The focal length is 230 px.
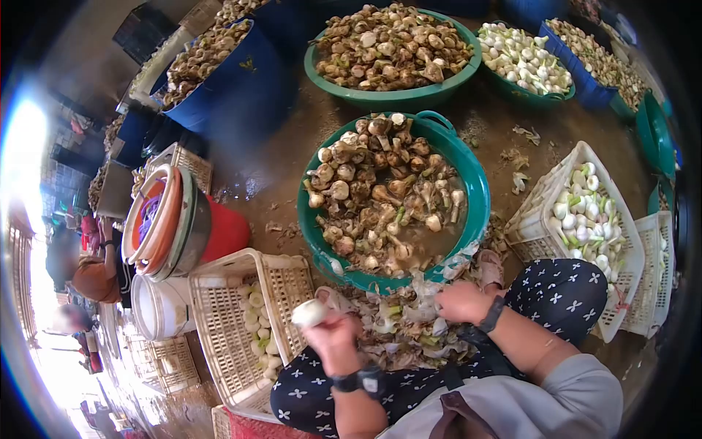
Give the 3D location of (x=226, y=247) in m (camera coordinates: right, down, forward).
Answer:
(-0.437, 0.090, 0.727)

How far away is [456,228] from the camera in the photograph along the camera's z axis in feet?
2.034

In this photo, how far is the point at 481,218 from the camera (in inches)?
21.59

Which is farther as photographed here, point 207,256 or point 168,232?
point 207,256

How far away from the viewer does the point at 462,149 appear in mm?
583

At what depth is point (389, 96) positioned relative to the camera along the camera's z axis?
64.0 centimetres

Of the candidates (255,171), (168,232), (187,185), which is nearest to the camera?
(168,232)

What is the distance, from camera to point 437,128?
61.0 centimetres

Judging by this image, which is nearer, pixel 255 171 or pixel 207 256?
pixel 207 256

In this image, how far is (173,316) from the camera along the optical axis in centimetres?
68.0

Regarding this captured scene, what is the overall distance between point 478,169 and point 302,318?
590 millimetres

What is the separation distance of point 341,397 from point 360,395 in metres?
0.032

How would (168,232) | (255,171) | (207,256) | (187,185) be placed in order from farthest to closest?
(255,171) > (207,256) > (187,185) > (168,232)

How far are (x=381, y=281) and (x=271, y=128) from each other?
2.877 feet

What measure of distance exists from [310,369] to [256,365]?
530mm

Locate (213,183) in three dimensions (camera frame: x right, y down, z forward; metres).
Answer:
(-0.734, -0.214, 1.059)

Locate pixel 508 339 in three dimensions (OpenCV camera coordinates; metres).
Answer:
(0.268, 0.194, 0.263)

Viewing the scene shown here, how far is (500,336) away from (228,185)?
1.188 meters

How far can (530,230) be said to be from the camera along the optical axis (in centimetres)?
46.9

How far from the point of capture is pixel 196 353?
95.7 cm

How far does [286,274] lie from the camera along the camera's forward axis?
656 mm

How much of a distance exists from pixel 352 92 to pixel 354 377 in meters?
0.798
